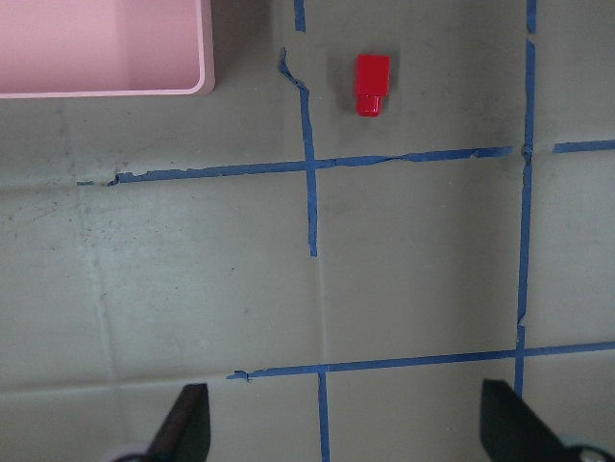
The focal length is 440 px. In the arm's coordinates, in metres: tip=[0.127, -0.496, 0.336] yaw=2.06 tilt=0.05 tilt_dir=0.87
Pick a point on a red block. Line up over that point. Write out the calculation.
Red block: pixel (372, 83)
Where the gripper would land: (315, 239)
Offset right in the picture ~ 0.056 m
Offset up in the picture ~ 0.161 m
Picture right, in the arm's axes = (cos(yaw), sin(yaw)) = (cos(2.06), sin(2.06)) = (-0.470, 0.883)
Picture up, in the arm's axes = (-sin(yaw), cos(yaw)) = (-0.883, -0.470)
Move = offset right * picture right + offset up * picture up = 0.056 * (-0.470, 0.883) + 0.161 * (-0.883, -0.470) = (-0.168, -0.026) m
New position = tip + move = (0.127, -0.496) + (-0.168, -0.026) = (-0.041, -0.522) m
Length of the move = sqrt((-0.168)**2 + (-0.026)**2) = 0.170 m
Lined up before the move (within 0.02 m)? 0.170 >= 0.02, so no
